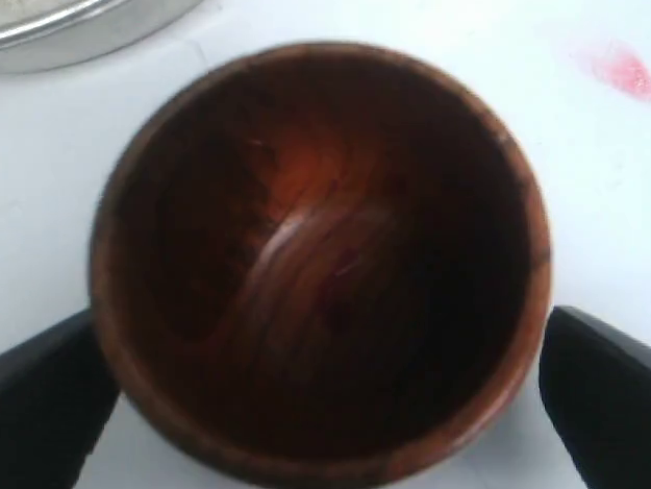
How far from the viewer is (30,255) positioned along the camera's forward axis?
158mm

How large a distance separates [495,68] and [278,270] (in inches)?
3.84

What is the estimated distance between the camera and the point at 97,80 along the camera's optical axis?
0.566 feet

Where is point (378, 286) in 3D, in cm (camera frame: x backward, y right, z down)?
(-12.5, 1.3, 1.0)

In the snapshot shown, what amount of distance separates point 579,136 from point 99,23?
5.88 inches

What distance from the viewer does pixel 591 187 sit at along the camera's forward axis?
14.8 cm

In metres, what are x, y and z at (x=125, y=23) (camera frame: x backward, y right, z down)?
(-0.162, -0.064, -0.070)

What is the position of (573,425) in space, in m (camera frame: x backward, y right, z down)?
(-0.100, 0.047, 0.035)

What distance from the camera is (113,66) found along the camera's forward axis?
173mm

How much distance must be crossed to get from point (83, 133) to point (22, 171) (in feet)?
0.074

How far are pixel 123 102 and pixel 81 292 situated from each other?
63 mm

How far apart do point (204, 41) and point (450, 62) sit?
0.270 feet

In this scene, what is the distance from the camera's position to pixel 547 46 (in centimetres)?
16.2

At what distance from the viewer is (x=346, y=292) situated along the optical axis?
12.5cm

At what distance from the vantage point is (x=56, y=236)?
0.521 feet

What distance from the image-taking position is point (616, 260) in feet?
0.465

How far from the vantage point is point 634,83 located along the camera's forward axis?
155 mm

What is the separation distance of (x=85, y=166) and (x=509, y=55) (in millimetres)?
140
